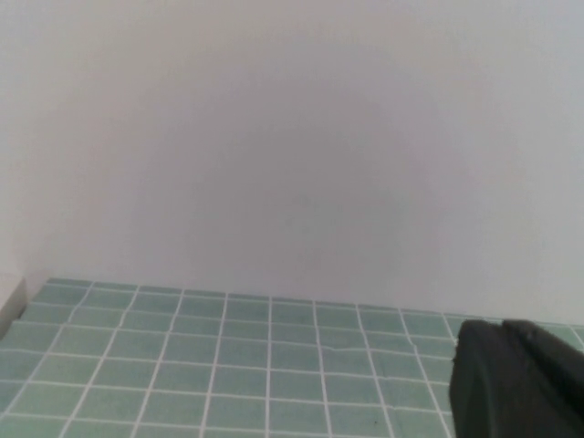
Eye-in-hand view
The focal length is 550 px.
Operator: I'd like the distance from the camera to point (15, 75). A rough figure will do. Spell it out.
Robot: Twenty-one inches
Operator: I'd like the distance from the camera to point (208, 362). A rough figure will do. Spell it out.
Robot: Twenty inches
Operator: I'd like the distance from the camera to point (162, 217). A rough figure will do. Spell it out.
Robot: Twenty-three inches
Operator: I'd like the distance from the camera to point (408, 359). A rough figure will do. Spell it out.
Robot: Twenty-one inches
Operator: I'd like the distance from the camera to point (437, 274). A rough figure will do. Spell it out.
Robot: Twenty-four inches
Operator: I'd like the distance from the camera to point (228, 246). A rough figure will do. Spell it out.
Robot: Twenty-four inches
